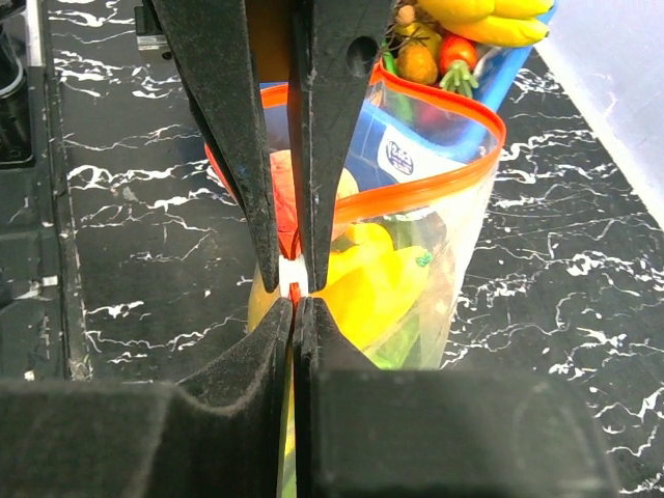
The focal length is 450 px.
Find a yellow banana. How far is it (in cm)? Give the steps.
Pixel: (499, 31)
Opposite edges: (444, 27), (547, 35)
Span in the image = sqrt((547 - 444)^2 + (35 - 27)^2) = 103 px
Actual span ≈ 10.6 cm
Depth = focal length * actual span / span in the image = 450 * 10.6 / 103 = 46.3 cm
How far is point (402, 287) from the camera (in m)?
0.175
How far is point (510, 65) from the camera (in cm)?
45.1
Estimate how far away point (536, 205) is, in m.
0.551
